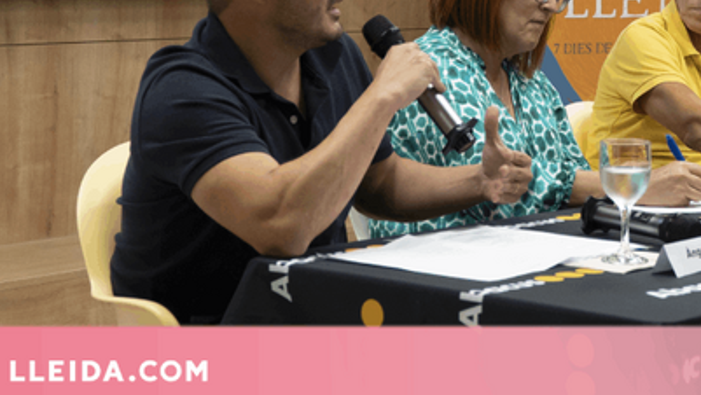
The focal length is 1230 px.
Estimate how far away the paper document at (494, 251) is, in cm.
164.2
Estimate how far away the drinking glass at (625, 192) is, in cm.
163.3
